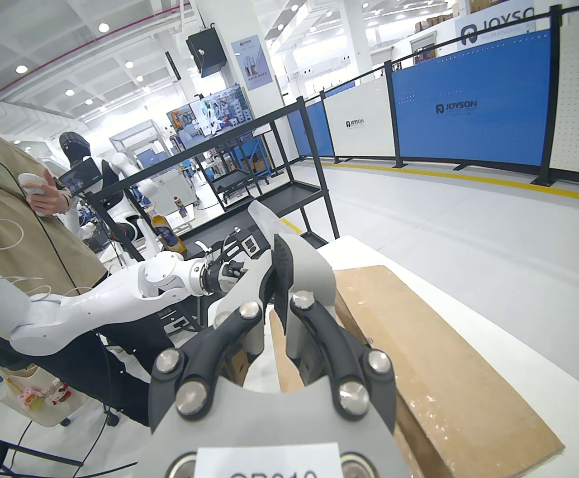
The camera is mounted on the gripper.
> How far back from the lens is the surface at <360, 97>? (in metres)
Roughly 2.558 m.
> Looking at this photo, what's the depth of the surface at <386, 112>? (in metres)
The depth is 2.390 m.
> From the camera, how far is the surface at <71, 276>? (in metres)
Maybe 0.616 m.
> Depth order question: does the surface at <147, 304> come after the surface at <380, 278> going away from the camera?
yes
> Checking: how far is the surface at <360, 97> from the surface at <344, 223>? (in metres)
1.712 m or so.
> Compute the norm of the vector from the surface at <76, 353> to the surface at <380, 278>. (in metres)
The distance is about 0.822 m.
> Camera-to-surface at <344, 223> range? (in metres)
About 2.023 m from the camera.
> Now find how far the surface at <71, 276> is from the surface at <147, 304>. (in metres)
Roughly 0.364 m.
